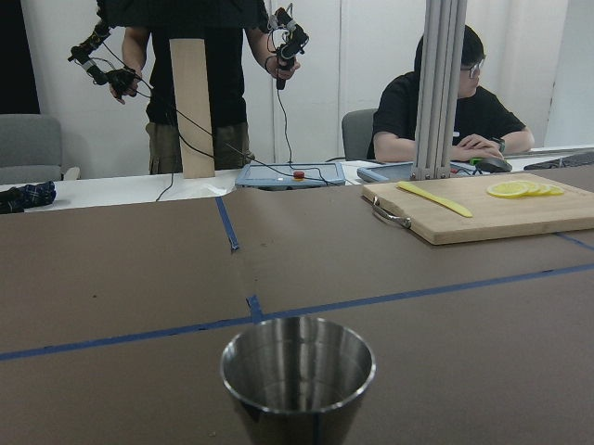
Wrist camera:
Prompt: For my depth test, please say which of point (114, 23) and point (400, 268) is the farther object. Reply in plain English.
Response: Comparing how far point (114, 23) and point (400, 268) are from the camera, the farther is point (114, 23).

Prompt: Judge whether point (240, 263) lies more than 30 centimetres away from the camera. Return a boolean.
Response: true

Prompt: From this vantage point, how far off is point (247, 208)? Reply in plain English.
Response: Measured from the camera, point (247, 208) is 66.9 centimetres away.

